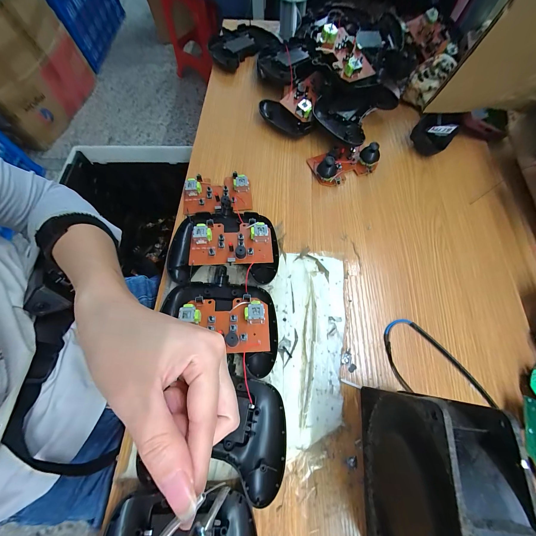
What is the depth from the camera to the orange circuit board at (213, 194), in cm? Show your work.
Edge pixels: (182, 195), (251, 191)
Physical size across the view: about 9.1 cm
Size in the image = sqrt((251 - 182)^2 + (195 - 191)^2) = 69 px
Focal length: about 230 px
Distance from the camera = focal length * physical size / size in the image = 230 * 9.1 / 69 = 30.3 cm
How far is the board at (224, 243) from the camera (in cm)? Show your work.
Edge pixels: (190, 244), (271, 243)
Physical size across the view: about 9.3 cm
Size in the image = sqrt((271 - 190)^2 + (244 - 243)^2) = 81 px
Distance from the camera = focal length * physical size / size in the image = 230 * 9.3 / 81 = 26.4 cm
